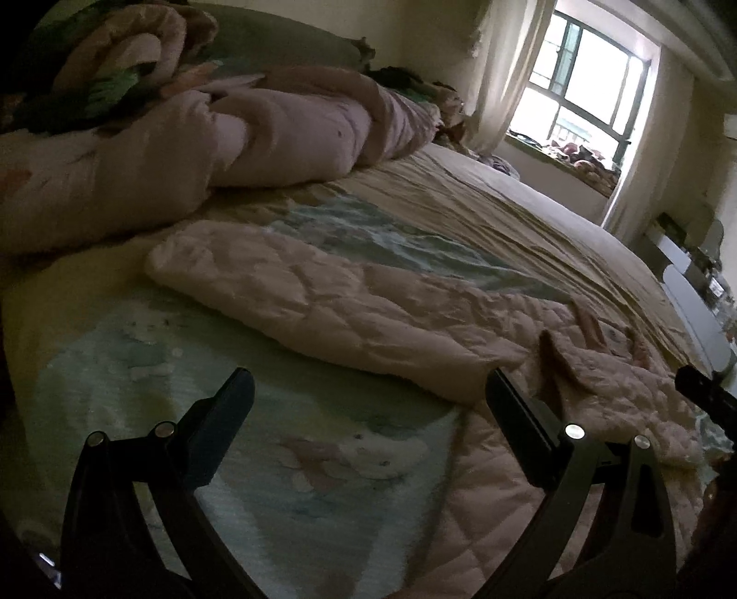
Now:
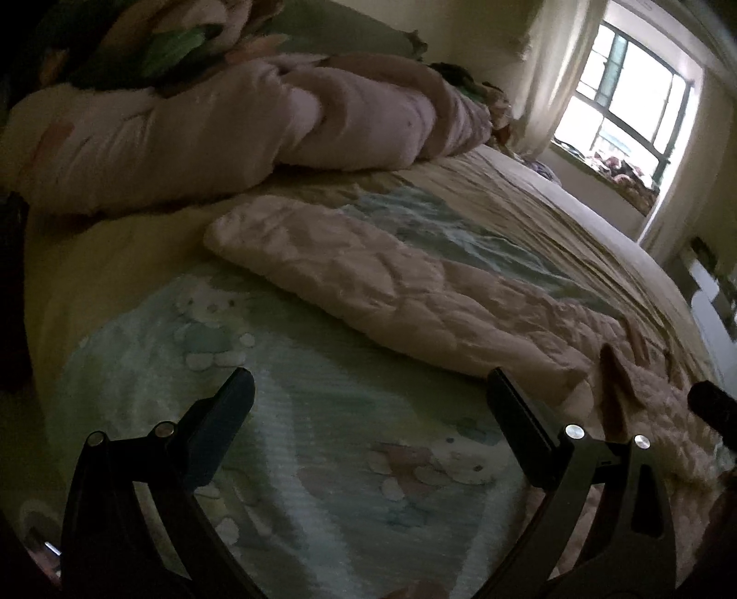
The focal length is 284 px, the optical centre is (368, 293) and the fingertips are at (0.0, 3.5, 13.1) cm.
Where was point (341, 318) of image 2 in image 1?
[257, 328]
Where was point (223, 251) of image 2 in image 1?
[157, 276]
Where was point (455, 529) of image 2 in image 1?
[361, 522]
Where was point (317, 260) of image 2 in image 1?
[233, 277]
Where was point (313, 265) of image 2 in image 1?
[230, 282]
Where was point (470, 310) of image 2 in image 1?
[381, 310]
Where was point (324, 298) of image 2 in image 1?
[239, 311]
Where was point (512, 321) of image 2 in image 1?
[429, 318]
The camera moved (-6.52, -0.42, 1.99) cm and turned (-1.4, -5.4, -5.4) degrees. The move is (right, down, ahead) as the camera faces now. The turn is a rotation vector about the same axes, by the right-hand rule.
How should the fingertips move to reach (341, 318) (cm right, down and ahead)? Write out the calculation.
Same point in image 1: (257, 328)
Lens distortion: too large to triangulate
Estimated depth ~ 26.2 cm
Right of the camera = (x - centre x) * depth / focal length = (341 - 368) * 26.2 / 284 = -2.5 cm
Down from the camera = (y - centre y) * depth / focal length = (318 - 293) * 26.2 / 284 = 2.3 cm
From the fingertips = (right, down, depth) - fingertips = (-2.5, 2.3, 26.2) - (0.0, 3.5, 13.1) = (-2.5, -1.2, 13.1) cm
Between the fingers? no
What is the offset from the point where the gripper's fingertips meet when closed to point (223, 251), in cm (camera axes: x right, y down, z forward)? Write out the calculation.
Same point in image 1: (157, 276)
Lens distortion: too large to triangulate
Estimated depth ~ 27.3 cm
Right of the camera ~ -15.5 cm
Down from the camera ~ -4.5 cm
From the fingertips = (right, down, depth) - fingertips = (-15.5, -4.5, 27.3) - (0.0, 3.5, 13.1) = (-15.5, -8.0, 14.2) cm
Between the fingers? no
